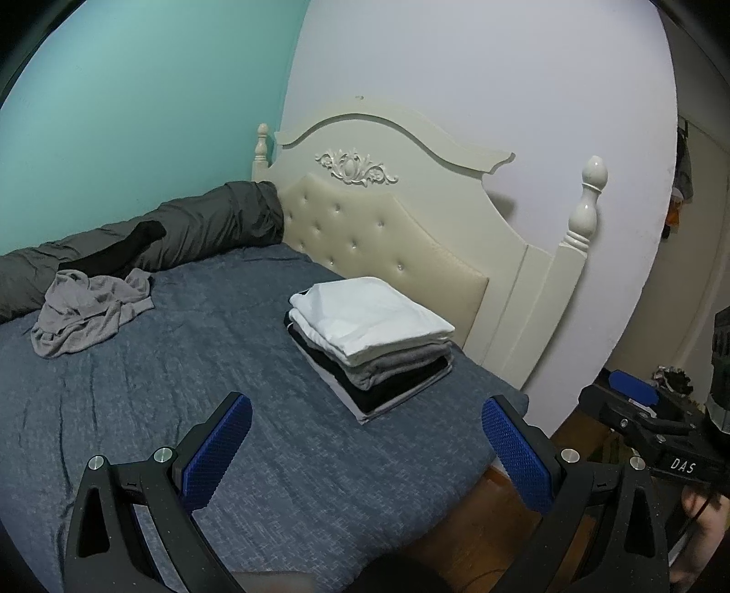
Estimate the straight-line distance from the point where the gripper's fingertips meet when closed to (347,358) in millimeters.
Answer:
300

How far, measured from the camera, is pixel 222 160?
3.637 feet

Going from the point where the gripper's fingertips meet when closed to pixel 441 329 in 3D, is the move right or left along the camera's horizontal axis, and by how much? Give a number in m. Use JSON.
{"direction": "right", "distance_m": 0.141}

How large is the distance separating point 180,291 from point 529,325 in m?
1.031

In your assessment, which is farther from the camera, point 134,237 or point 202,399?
point 134,237

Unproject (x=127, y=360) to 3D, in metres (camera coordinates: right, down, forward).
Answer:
(-0.598, 0.116, 0.519)

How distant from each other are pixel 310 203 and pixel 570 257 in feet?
2.820

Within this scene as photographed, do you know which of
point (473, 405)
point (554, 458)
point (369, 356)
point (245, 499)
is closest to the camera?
point (554, 458)

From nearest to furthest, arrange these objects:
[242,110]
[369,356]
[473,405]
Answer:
1. [369,356]
2. [473,405]
3. [242,110]

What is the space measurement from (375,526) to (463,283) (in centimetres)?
54.2

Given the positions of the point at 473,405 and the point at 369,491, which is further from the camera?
the point at 473,405

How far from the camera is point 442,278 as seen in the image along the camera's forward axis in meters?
0.687

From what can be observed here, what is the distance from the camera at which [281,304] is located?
82.3 cm

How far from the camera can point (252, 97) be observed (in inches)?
39.85

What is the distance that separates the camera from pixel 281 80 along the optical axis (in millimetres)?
1044

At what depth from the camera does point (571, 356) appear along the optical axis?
0.605 metres

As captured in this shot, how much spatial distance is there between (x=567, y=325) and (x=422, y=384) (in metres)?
0.422

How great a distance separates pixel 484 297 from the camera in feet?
2.085

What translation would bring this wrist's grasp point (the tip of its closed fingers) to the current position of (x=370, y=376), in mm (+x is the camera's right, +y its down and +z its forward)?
(8, 68, 335)

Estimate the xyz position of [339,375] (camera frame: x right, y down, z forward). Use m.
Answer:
(-0.051, 0.118, 0.533)

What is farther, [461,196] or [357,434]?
[461,196]

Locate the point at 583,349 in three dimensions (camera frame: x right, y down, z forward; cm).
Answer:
(56.5, 9.2, 57.7)

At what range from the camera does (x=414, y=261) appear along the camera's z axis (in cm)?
73.7

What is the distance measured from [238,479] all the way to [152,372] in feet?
1.196

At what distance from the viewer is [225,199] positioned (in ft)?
3.348

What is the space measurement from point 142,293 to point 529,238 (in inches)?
45.44

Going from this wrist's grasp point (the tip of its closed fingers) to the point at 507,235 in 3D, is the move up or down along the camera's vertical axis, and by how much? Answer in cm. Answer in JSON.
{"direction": "up", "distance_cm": 20.6}
